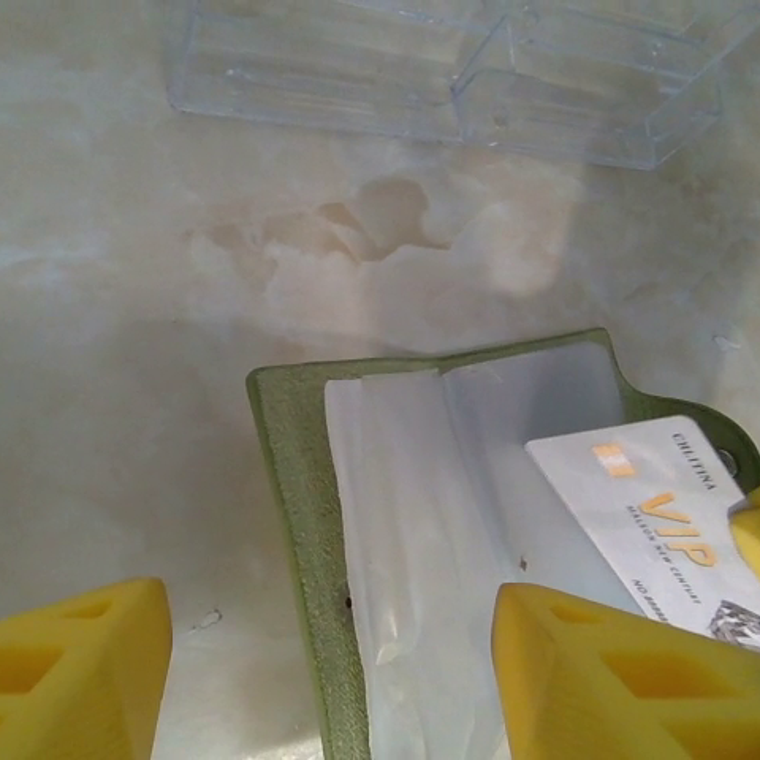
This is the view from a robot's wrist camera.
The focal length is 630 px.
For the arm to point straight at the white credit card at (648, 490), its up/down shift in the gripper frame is 0.028m down.
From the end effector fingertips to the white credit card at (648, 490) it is 0.116m.
